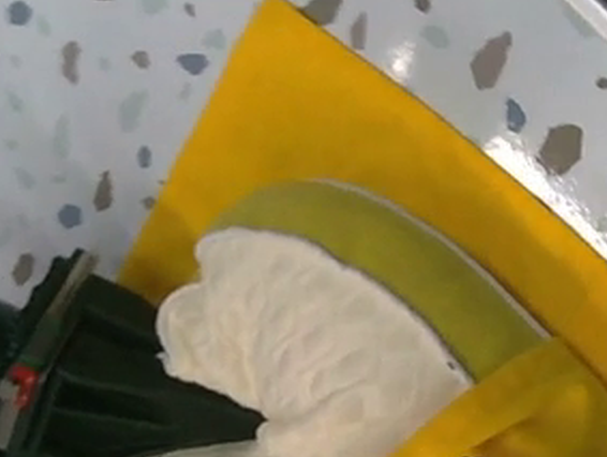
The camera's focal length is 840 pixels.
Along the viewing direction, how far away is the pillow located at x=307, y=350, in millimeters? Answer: 271 mm.
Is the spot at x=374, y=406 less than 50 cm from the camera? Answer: Yes.
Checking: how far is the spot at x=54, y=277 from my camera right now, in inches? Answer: 12.9 in.
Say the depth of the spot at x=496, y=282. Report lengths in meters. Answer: 0.281 m.
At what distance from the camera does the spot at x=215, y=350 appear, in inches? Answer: 11.7 in.
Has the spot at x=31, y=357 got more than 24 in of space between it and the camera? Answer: No.
